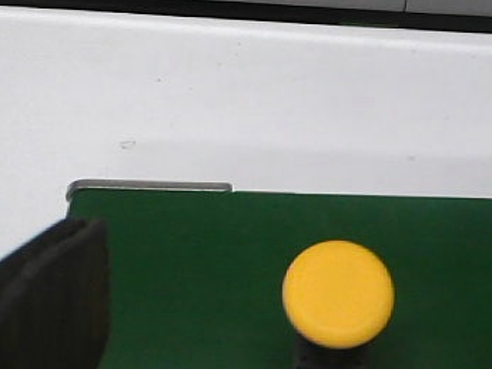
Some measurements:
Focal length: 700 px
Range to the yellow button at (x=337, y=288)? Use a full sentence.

Along the camera's viewing axis, the yellow button at (x=337, y=288) is 25.6 cm out.

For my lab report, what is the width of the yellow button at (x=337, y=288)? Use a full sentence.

The span of the yellow button at (x=337, y=288) from edge to edge is 4.0 cm.

